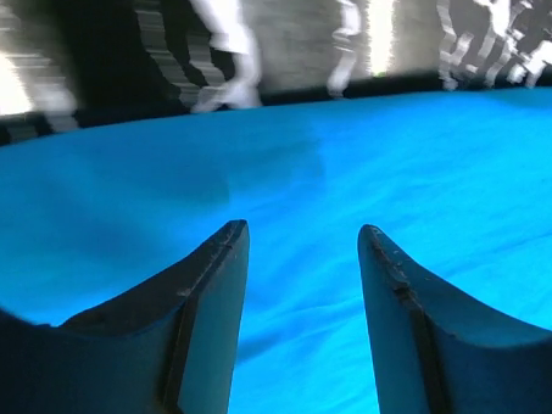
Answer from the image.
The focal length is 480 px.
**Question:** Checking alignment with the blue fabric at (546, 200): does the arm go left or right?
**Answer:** right

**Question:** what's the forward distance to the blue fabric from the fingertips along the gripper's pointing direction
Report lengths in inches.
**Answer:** 2.4

